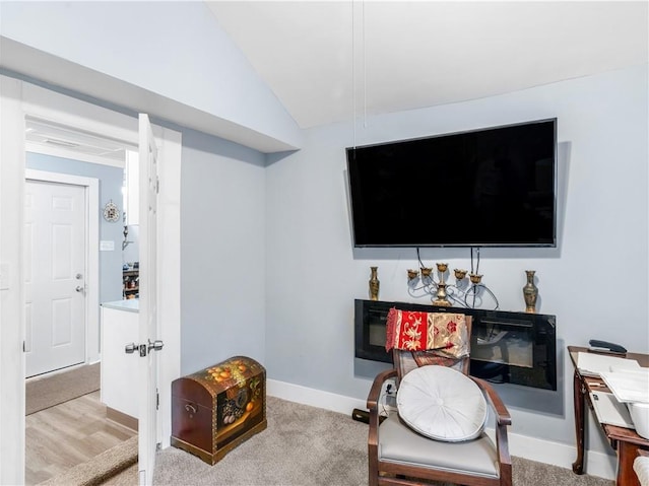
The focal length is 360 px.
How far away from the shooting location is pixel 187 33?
199 cm

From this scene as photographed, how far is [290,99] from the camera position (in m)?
2.79

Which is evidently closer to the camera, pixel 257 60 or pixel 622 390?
pixel 622 390

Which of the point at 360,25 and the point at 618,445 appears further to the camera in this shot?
the point at 360,25

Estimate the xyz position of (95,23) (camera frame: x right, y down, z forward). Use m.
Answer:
(-1.01, -0.97, 1.60)

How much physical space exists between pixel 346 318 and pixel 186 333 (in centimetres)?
123

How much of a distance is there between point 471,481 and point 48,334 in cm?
422

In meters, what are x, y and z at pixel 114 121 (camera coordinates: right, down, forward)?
(-1.23, -0.71, 2.11)

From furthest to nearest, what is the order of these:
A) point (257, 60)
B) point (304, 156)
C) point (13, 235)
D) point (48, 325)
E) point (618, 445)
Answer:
point (48, 325) → point (304, 156) → point (257, 60) → point (13, 235) → point (618, 445)

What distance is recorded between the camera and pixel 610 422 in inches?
49.4

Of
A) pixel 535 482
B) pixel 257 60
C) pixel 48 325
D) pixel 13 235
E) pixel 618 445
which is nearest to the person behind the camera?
pixel 618 445

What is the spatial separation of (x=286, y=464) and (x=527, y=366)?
160 cm

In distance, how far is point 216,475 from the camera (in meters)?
2.15

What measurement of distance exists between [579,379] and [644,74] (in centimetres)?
173

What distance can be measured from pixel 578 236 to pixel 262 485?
236cm

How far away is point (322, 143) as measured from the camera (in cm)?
302

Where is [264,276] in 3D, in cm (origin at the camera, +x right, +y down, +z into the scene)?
(-55, 31, 333)

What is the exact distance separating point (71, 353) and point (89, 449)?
202cm

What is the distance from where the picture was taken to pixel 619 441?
1.18 m

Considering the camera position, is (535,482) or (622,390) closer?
(622,390)

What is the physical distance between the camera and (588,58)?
204cm

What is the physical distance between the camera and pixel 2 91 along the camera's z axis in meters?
1.65

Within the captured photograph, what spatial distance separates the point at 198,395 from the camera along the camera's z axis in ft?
7.58
